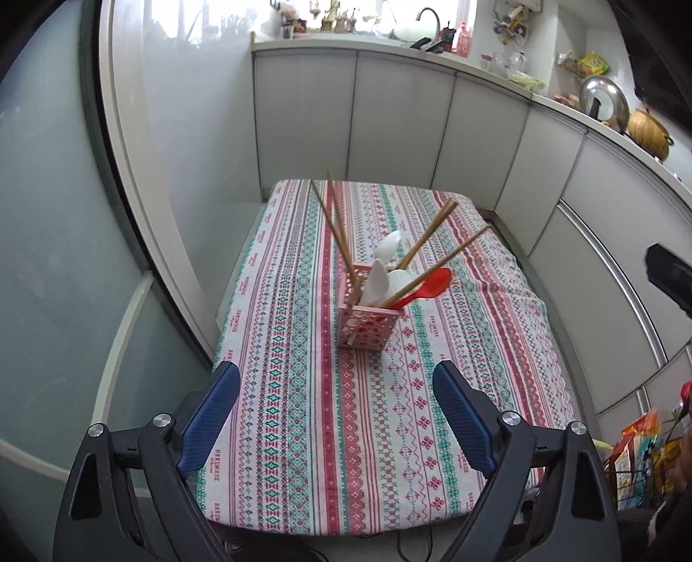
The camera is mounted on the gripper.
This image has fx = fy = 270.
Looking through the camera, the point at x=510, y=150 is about 94.7 cm away.
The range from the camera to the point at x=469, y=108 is 83.2 cm.
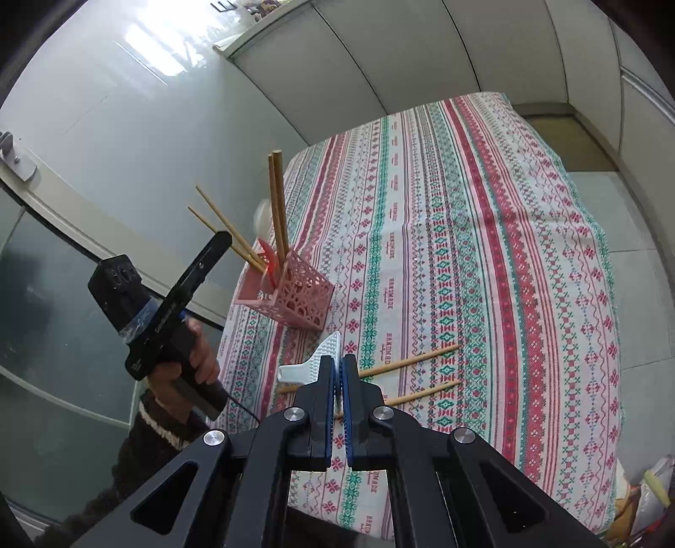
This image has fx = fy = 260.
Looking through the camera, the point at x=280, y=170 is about 21.2 cm away.
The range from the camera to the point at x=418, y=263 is 31.6 cm.
